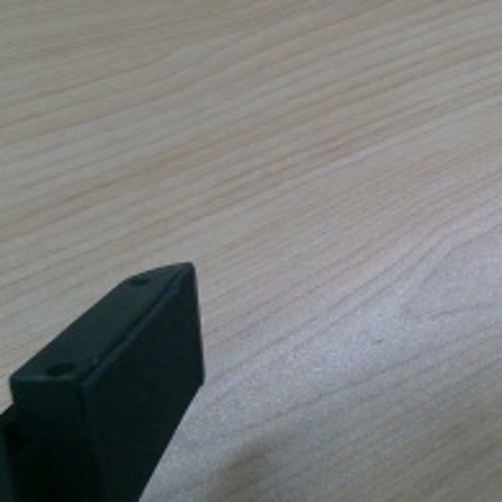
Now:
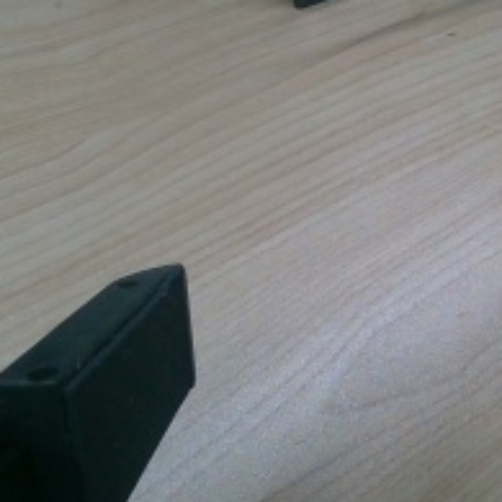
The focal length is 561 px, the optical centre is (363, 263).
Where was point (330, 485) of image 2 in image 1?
[406, 381]
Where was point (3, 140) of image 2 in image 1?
[95, 46]
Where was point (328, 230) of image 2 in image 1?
[409, 151]
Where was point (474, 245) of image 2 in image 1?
out of view
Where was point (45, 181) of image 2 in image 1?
[134, 86]
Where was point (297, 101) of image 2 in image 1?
[380, 30]
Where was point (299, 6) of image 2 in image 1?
out of view
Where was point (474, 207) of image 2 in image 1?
out of view
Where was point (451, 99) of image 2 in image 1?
out of view
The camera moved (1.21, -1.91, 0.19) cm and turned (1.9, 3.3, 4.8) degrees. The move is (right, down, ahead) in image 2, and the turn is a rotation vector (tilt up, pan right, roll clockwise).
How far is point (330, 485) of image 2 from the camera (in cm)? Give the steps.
In image 1: (406, 381)
Lens distortion: small
With the camera's turn undone = (406, 381) rotated by (-1.9, -3.3, -4.8) degrees = (384, 397)
Disparity in y = 397 − 485 = -88 px
Pixels from centre = 397 − 263 = 134 px
Depth = (focal length × move down − pixels from centre × move ahead) / disparity = (561 × (-1.91) − 134 × 0.19) / (-88) = (-1071.51 − 25.46) / (-88) = -1096.97 / (-88) = 12.5 cm
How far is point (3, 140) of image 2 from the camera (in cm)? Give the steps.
In image 1: (95, 46)
Lens distortion: small
With the camera's turn undone = (95, 46) rotated by (-1.9, -3.3, -4.8) degrees = (41, 86)
Disparity in y = 86 − 140 = -54 px
Pixels from centre = 86 − 263 = -177 px
Depth = (focal length × move down − pixels from centre × move ahead) / disparity = (561 × (-1.91) − (-177) × 0.19) / (-54) = (-1071.51 − (-33.63)) / (-54) = -1037.88 / (-54) = 19.2 cm
